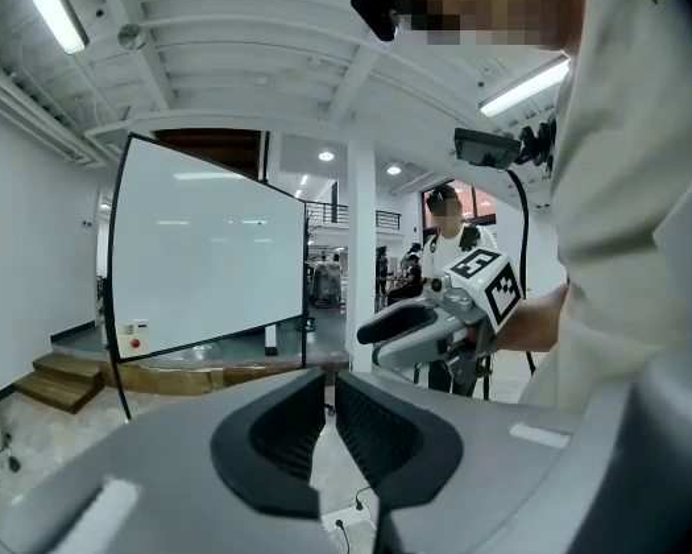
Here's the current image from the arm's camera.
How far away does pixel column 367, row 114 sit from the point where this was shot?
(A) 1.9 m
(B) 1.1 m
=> A
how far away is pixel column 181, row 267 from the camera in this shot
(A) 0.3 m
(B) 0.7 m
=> B
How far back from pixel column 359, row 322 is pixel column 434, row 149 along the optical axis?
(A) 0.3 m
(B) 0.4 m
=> B
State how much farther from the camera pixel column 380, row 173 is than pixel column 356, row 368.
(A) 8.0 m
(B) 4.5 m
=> B
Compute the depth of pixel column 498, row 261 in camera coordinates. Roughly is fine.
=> 0.2 m
